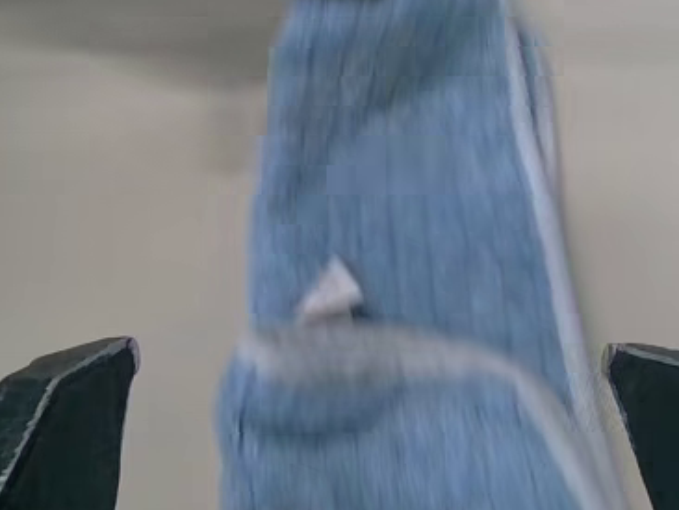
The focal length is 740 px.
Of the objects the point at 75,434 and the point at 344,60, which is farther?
the point at 344,60

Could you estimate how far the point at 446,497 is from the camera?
21.1 cm

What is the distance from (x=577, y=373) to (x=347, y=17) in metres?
0.156

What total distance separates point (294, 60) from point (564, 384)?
0.493 ft

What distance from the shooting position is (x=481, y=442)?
0.220 metres

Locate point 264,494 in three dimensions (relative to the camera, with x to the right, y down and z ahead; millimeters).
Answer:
(-21, 68, 204)

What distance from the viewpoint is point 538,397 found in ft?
0.752

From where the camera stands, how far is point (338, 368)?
0.738 ft

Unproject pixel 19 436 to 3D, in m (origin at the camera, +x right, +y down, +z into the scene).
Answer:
(-0.030, 0.017, 0.067)

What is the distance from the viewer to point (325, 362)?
0.225 m

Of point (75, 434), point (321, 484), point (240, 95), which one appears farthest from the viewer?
point (240, 95)

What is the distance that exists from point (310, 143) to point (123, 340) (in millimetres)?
171

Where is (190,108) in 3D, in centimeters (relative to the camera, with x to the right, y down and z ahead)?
(-5.4, -5.3, 26.5)

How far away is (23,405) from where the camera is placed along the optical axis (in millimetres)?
71

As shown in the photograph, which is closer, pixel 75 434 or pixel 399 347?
pixel 75 434

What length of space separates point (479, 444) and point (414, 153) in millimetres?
106

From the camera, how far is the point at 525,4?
31.2cm

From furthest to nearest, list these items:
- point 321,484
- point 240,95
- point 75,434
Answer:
point 240,95 → point 321,484 → point 75,434

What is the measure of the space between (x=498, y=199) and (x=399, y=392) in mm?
82

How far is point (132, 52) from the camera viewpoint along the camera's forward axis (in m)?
0.274

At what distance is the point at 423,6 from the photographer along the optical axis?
0.294 metres

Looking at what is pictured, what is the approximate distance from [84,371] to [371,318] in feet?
0.520

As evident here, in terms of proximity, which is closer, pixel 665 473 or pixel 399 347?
pixel 665 473
